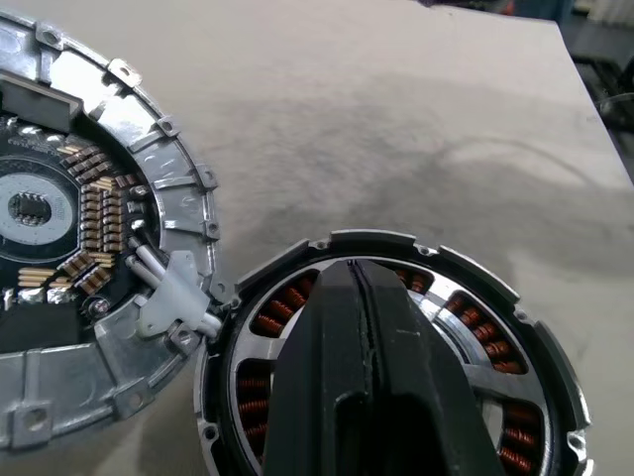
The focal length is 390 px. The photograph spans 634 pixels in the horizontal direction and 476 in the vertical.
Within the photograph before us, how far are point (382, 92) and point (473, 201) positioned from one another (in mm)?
108

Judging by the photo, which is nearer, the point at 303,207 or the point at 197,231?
the point at 197,231

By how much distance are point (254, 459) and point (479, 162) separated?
17.9 centimetres

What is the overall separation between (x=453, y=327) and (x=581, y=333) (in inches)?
2.25

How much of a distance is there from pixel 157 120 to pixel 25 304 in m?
0.059

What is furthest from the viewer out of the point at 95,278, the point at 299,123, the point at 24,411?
the point at 299,123

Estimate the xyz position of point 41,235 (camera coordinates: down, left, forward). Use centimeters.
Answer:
(-0.1, 6.2, 8.7)

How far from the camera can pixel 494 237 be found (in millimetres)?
166

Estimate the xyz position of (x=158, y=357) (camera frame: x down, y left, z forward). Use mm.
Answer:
(28, 36, 90)

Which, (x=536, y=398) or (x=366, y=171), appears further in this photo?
(x=366, y=171)

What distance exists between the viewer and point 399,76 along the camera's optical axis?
266 millimetres

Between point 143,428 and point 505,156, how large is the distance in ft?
0.683

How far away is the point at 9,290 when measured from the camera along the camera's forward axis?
0.260 ft

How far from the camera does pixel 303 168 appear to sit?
19.4cm

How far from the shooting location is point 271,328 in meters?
0.112

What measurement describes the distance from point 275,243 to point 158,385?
8.2 cm

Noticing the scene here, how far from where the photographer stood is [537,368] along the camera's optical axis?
4.22 inches

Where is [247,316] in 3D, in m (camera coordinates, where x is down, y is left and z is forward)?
(0.022, 0.019, 0.110)

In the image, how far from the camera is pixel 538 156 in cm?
21.3

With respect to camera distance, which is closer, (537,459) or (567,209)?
(537,459)

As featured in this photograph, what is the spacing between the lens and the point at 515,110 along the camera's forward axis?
0.244 metres

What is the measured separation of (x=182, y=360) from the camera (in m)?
0.094

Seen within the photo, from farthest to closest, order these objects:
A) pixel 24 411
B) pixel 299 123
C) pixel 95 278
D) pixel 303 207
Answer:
pixel 299 123 → pixel 303 207 → pixel 95 278 → pixel 24 411
